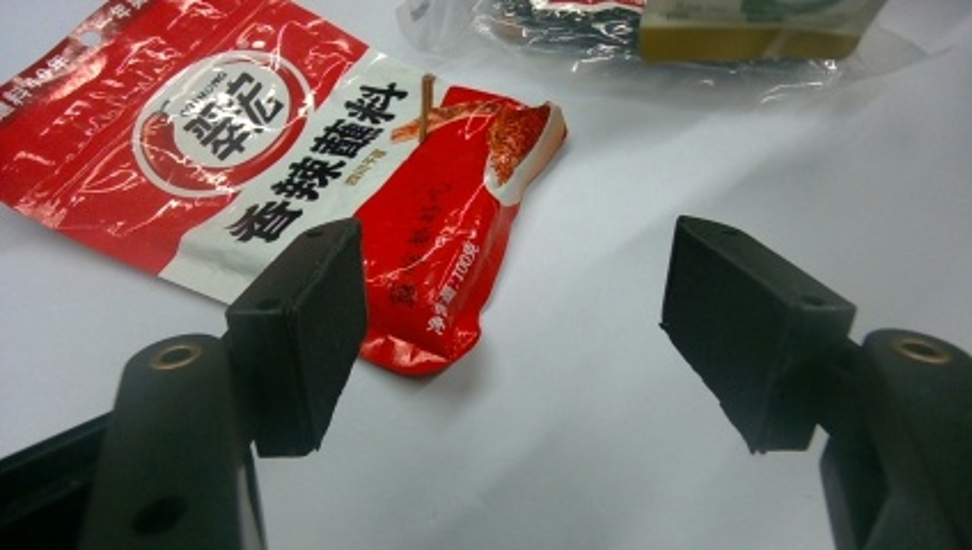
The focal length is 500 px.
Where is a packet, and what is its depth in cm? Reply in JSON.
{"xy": [214, 127], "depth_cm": 22.0}
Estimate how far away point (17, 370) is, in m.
0.164
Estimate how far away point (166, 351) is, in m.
0.073
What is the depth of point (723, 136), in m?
0.247
